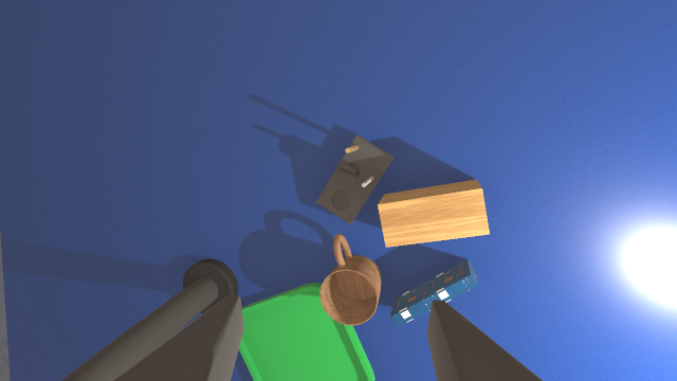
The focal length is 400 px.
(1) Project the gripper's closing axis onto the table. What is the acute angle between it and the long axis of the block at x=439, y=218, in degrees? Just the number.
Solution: 13
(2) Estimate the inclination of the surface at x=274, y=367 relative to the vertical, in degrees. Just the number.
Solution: 90
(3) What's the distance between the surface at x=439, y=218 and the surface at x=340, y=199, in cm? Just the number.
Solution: 15
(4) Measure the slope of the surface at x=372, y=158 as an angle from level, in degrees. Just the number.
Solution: 0
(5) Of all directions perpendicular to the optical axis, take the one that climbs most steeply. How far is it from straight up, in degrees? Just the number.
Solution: 73
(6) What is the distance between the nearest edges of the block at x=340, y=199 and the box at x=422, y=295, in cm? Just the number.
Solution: 13
